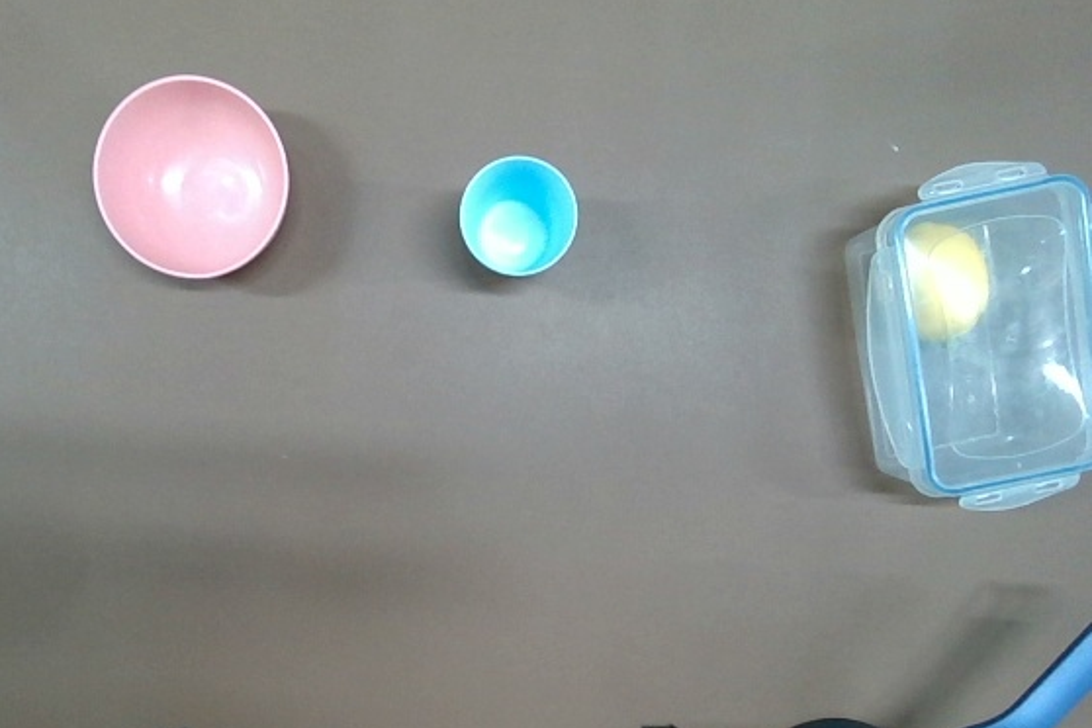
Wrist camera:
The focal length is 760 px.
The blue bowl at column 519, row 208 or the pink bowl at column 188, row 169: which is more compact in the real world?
blue bowl
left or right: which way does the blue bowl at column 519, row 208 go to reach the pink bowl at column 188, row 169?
left
